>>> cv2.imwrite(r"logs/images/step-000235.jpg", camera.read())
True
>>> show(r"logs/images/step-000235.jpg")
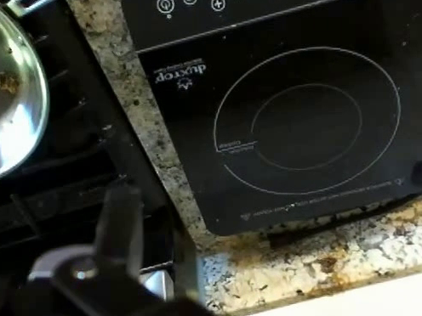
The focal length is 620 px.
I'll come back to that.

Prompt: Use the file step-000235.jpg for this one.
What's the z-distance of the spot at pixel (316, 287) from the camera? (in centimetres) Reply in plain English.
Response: 82.4 cm from the camera.

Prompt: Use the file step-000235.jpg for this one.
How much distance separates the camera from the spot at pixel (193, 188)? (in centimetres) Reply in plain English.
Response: Depth: 73.2 cm.

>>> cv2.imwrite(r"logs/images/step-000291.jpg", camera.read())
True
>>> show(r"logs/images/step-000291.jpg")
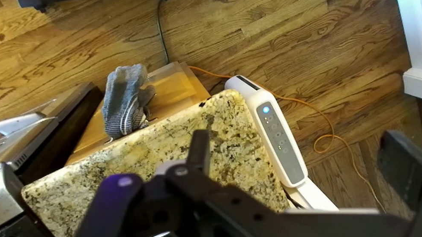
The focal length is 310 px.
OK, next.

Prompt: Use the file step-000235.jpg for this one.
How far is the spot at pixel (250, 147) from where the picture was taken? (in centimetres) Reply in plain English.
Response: The camera is 69.7 cm from the spot at pixel (250, 147).

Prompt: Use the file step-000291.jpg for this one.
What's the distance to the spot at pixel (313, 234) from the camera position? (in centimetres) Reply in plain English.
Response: Looks like 7.5 cm.

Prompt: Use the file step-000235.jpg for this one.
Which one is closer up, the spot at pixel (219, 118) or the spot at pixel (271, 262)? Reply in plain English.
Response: the spot at pixel (219, 118)

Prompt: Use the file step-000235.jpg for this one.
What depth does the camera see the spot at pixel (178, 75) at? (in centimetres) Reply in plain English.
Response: About 62.8 cm from the camera.

